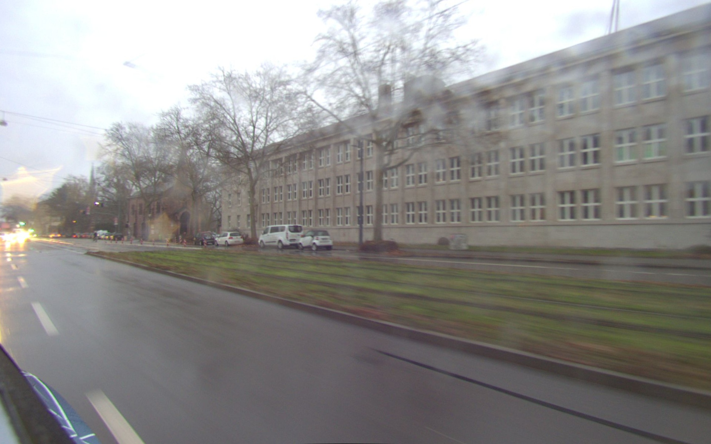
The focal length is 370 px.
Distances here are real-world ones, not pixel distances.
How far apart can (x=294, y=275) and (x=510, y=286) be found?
5618 mm

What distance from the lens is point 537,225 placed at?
25927mm

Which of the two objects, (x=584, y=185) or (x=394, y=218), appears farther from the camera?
(x=394, y=218)

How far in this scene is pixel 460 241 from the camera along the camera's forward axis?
24.7 m

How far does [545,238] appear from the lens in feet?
83.9

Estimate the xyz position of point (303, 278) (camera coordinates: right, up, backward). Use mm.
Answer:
(-1255, -1490, -9857)

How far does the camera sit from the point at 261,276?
1019 centimetres

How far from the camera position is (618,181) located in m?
22.9

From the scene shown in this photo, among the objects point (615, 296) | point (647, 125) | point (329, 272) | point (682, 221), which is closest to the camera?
point (615, 296)

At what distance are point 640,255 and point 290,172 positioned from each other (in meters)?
31.8

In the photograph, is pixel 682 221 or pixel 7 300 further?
pixel 682 221

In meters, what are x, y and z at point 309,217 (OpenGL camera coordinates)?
(-5.00, 0.47, -45.91)

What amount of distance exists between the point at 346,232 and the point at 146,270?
2804 centimetres

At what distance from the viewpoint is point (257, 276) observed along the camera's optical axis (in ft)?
33.1

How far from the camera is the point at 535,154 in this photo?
30857 mm

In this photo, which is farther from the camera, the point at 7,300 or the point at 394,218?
the point at 394,218

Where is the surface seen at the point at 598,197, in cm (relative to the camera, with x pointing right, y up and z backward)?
(1930, 179, -2862)

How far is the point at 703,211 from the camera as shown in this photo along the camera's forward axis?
20.2 meters

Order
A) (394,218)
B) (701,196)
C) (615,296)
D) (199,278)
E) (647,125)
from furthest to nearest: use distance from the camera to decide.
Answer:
(394,218)
(701,196)
(647,125)
(199,278)
(615,296)

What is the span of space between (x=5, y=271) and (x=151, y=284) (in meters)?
8.69

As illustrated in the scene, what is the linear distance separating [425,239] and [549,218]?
10313mm

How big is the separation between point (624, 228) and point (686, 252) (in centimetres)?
311

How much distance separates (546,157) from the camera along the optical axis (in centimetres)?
2597
